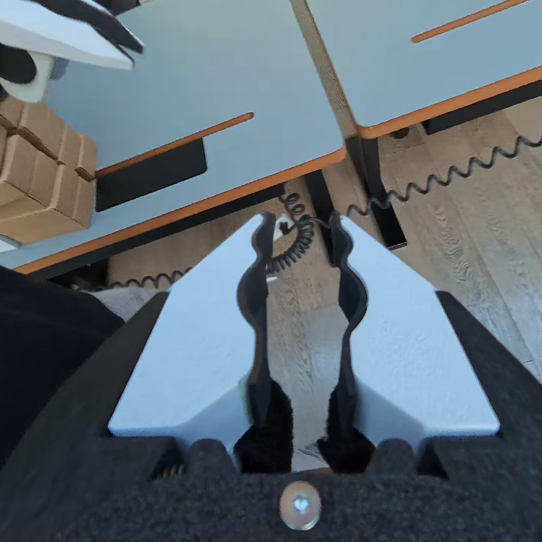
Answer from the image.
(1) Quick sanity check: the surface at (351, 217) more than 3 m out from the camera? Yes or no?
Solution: No.
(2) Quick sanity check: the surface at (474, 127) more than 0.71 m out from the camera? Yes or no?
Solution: Yes.
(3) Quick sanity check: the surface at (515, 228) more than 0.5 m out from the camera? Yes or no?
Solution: Yes.
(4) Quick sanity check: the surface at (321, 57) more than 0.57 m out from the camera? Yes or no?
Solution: Yes.
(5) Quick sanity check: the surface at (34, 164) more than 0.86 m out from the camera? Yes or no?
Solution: No.
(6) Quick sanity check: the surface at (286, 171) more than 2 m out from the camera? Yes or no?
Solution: No.
